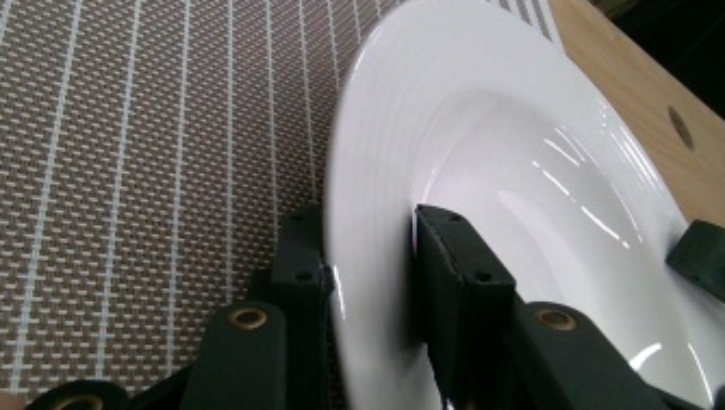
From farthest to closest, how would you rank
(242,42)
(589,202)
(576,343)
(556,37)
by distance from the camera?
(556,37) > (589,202) > (242,42) > (576,343)

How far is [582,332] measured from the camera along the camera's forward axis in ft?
0.217

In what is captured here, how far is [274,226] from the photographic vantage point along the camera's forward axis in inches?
4.68

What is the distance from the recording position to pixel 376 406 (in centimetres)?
7.1

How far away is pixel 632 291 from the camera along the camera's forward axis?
0.650 feet

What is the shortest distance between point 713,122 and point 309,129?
0.604 m

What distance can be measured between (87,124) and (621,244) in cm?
19.8

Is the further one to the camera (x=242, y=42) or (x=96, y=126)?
(x=242, y=42)

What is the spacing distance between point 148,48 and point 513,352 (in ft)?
0.348

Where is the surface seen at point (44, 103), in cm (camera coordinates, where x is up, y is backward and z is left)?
(2.1, -9.3, 6.6)

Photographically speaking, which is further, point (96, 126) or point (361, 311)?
point (96, 126)

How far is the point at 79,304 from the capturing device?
0.084 meters

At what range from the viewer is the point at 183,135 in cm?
11.1

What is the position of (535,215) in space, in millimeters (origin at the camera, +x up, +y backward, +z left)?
(-4, -191, -68)

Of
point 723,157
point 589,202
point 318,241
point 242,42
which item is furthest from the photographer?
point 723,157

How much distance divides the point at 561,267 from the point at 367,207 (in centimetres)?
13.3

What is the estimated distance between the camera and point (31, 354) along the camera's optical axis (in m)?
0.076

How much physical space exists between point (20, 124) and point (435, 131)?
9.6cm

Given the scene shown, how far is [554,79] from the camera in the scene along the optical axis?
7.44 inches

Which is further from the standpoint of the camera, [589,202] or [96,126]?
[589,202]

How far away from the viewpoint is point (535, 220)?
19.1 centimetres

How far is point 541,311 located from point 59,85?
4.05 inches

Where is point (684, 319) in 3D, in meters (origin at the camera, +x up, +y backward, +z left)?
(-0.046, -0.195, -0.128)
